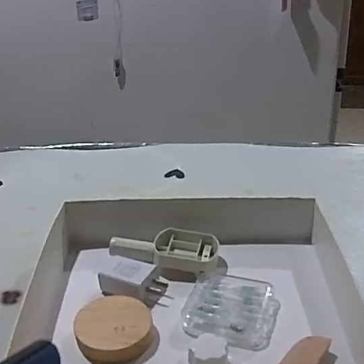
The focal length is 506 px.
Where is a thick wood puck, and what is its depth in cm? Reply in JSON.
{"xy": [115, 331], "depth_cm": 39.5}
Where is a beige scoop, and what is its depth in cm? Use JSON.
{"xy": [172, 251], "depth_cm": 49.9}
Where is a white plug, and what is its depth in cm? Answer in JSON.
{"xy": [131, 279], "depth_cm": 44.1}
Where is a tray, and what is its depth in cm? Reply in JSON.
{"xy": [36, 286], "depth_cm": 40.9}
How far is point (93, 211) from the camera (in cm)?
51.0
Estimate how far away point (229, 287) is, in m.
0.45
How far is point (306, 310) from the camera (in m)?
0.45
